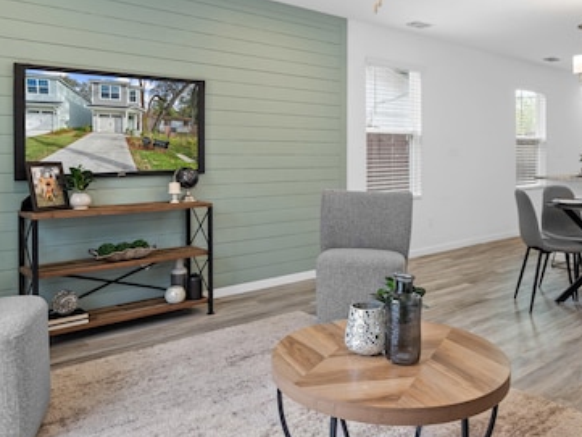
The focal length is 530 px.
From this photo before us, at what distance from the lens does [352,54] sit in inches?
213

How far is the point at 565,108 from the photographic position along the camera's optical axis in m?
8.28

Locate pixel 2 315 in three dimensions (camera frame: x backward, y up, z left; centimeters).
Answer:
(-242, -40, 120)

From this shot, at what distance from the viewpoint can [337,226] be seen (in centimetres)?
390

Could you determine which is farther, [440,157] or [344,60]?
[440,157]

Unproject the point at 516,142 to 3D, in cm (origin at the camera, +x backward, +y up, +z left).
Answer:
(-757, 113, -337)

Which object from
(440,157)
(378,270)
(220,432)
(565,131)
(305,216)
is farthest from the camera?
(565,131)

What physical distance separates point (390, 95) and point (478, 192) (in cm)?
206

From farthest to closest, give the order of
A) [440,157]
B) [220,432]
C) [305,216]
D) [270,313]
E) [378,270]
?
[440,157] → [305,216] → [270,313] → [378,270] → [220,432]

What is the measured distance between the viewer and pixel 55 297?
3.79 m

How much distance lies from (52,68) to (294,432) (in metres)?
2.87

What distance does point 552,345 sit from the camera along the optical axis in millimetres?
3295

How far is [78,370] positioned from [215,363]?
2.46 ft

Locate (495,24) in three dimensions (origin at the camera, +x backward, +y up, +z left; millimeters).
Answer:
(-5431, 2097, -2218)

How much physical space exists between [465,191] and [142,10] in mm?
4545

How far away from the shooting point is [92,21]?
12.8 feet

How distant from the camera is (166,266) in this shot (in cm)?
439

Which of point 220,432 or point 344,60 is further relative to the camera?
point 344,60

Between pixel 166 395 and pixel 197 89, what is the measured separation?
248 centimetres

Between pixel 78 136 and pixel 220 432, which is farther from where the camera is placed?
pixel 78 136

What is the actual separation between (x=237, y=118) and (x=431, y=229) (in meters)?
2.99

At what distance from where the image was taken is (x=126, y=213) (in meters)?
3.99

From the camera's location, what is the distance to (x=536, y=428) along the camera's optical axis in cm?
231
